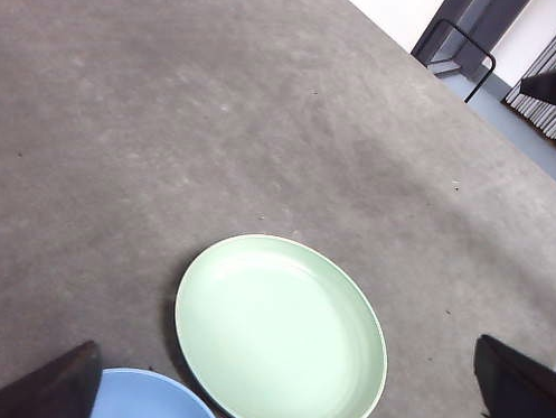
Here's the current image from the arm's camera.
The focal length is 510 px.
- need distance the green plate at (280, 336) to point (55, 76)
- Roughly 0.383 metres in a straight line.
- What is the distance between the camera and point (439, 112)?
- I'd say 0.949 metres.
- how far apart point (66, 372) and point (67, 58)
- Around 0.583 metres.
